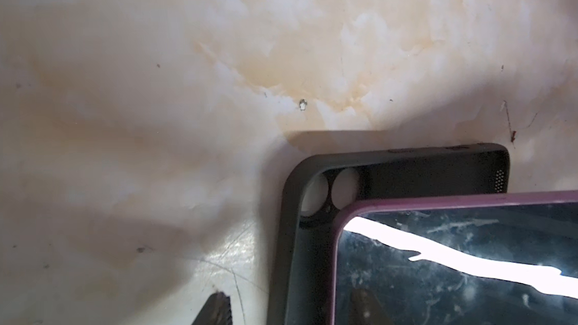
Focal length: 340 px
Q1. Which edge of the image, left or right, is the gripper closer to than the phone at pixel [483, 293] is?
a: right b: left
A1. b

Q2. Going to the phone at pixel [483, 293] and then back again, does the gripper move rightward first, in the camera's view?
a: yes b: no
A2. a

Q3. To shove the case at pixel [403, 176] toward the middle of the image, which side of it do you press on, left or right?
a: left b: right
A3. b

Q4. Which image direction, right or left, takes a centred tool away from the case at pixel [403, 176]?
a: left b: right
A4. a

